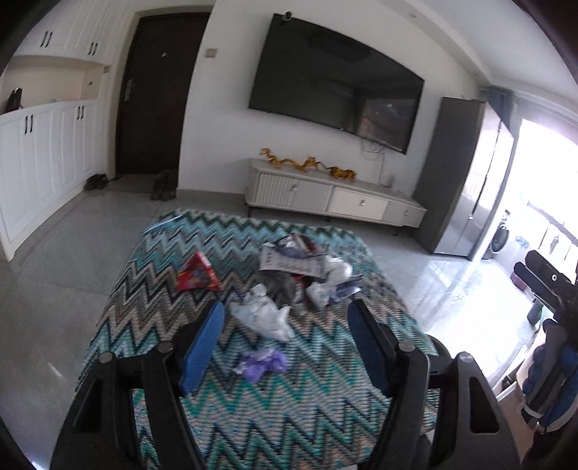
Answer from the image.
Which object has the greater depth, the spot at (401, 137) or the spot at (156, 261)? spot at (401, 137)
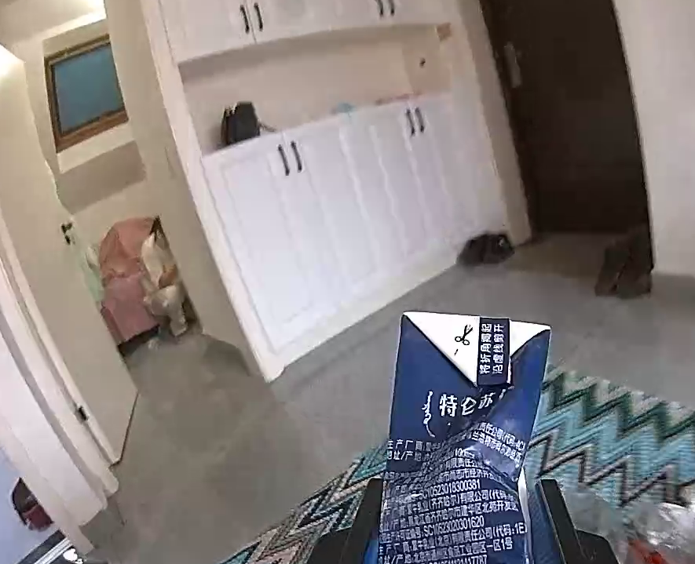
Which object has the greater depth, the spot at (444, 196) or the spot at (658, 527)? spot at (444, 196)
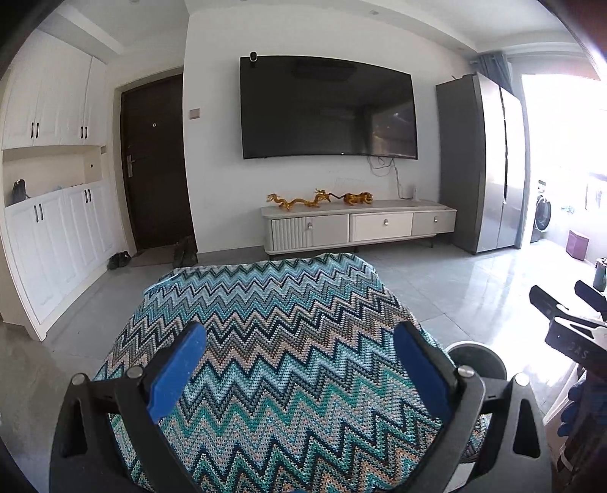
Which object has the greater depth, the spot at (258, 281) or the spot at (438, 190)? spot at (438, 190)
